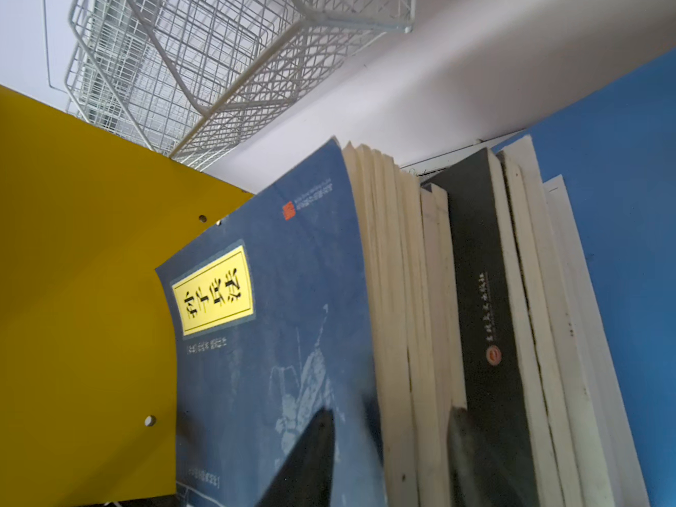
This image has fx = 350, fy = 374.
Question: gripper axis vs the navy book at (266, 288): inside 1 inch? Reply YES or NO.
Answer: NO

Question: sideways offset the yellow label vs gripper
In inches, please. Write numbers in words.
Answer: four inches left

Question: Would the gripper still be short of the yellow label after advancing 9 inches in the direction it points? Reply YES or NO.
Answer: NO

